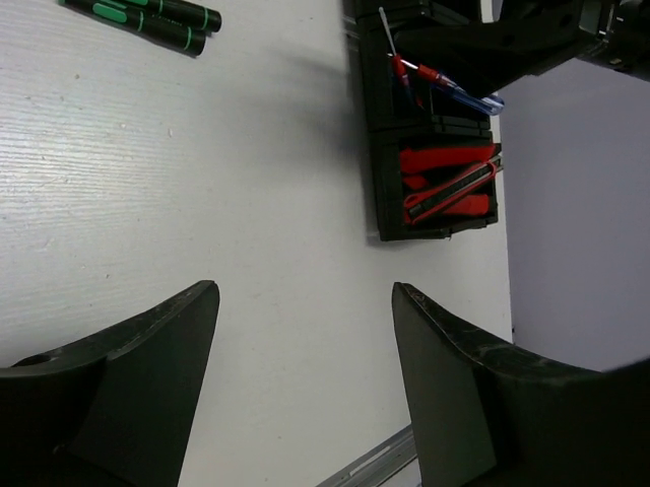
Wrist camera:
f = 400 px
Which one is deeper in the image, the spot at pixel (26,158) or the spot at pixel (229,261)?

the spot at pixel (229,261)

Identify whichever of the spot at pixel (395,419) and the spot at pixel (647,167) lies farther from the camera.

the spot at pixel (647,167)

Estimate the true distance between the spot at pixel (26,158) and the spot at pixel (423,90). No need to be exact.

41cm

Distance from the spot at pixel (94,24) to the spot at pixel (229,261)? No need to be exact.

20cm

